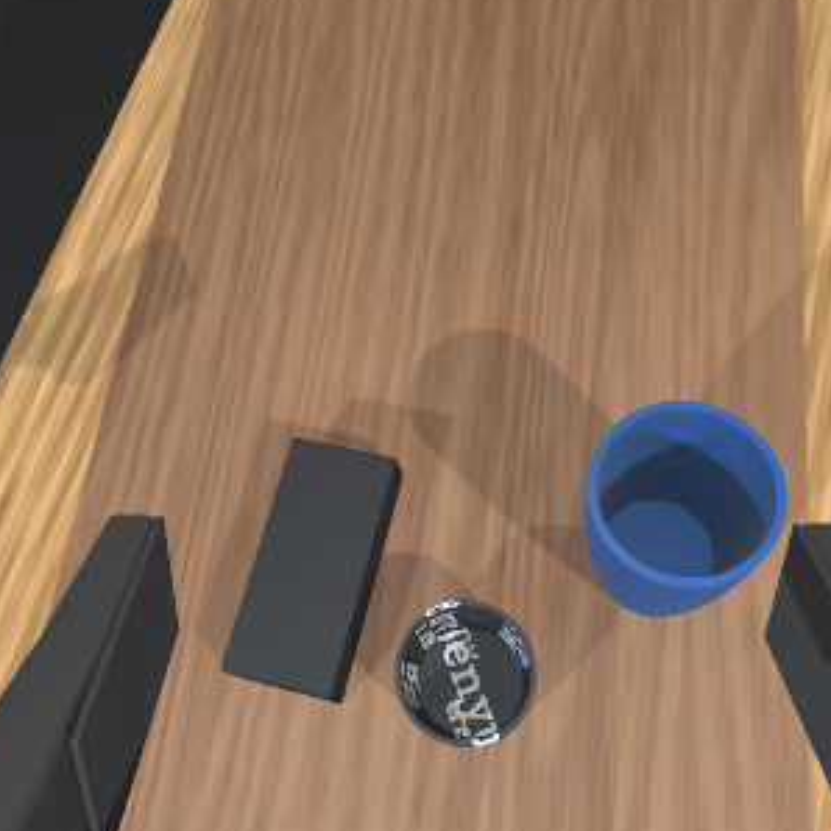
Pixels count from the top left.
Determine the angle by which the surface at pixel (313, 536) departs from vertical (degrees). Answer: 90°
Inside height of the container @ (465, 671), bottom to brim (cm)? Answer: 3.3 cm
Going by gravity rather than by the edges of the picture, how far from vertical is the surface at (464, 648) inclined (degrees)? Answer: 89°
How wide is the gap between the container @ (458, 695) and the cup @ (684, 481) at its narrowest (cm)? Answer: 3.4 cm
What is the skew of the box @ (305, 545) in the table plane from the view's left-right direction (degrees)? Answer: 76°
